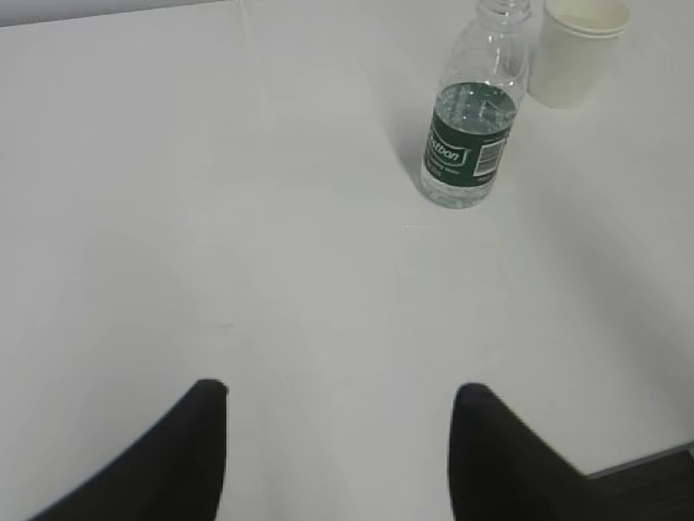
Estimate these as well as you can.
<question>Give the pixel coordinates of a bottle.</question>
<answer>[471, 111]</answer>
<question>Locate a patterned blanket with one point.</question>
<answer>Not in this picture</answer>
